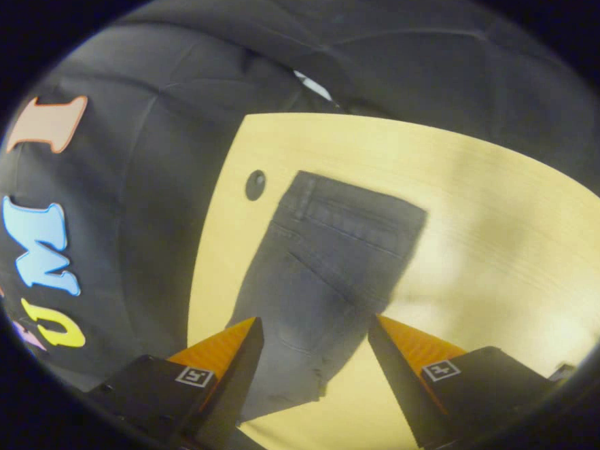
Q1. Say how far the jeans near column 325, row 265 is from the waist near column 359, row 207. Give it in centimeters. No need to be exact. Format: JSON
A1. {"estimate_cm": 7}

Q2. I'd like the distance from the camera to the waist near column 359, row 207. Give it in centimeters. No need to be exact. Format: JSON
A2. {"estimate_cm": 20}

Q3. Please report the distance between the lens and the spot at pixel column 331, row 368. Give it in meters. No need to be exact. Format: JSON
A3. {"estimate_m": 0.20}

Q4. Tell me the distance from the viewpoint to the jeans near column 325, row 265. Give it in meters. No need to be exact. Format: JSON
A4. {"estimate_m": 0.22}

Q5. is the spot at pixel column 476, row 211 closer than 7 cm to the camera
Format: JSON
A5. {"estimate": false}

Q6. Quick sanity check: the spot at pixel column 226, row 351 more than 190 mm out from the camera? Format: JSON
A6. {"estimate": false}

